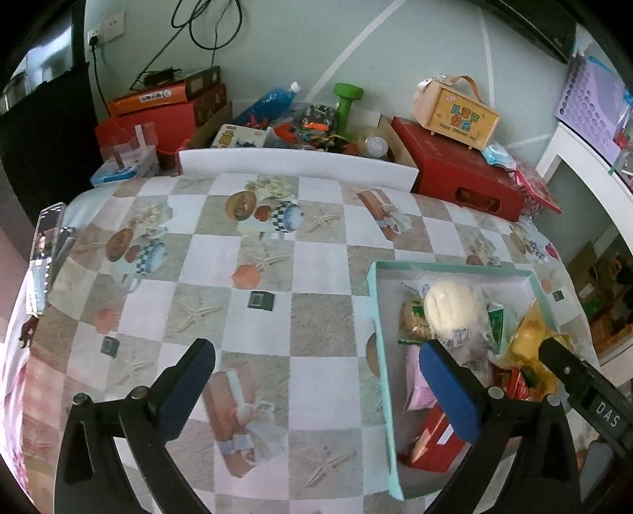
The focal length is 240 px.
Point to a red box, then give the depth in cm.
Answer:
(459,173), 41.0 cm

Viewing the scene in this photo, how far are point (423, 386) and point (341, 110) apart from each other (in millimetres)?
593

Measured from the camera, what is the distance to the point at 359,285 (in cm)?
26.0

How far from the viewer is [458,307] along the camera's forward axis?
181 mm

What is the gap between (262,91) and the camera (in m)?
0.49

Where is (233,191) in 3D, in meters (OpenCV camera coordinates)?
(-0.112, -0.110, 0.305)

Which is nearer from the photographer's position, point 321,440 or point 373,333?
point 321,440

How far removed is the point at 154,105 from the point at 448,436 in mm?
688

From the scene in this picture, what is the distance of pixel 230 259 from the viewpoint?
0.832 ft

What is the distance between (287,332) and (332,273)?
8.4 centimetres

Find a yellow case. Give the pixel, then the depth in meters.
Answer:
(455,114), 0.428 meters

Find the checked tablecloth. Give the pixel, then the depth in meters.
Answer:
[257, 336], 0.212 meters

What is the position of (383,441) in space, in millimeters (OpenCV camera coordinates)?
(59, 146, 167)

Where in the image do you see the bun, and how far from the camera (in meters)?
(455, 312), 0.181 meters

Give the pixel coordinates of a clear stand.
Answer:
(67, 236)

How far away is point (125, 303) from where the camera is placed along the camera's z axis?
20.5 cm

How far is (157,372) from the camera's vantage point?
17.5 centimetres

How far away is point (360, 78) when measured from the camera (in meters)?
0.46

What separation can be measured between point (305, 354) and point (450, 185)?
0.44m

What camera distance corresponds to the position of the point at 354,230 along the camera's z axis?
0.30 meters

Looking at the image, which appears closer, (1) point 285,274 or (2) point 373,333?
(2) point 373,333

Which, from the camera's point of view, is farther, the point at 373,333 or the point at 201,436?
the point at 373,333

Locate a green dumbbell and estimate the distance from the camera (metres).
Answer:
(344, 102), 0.483 metres
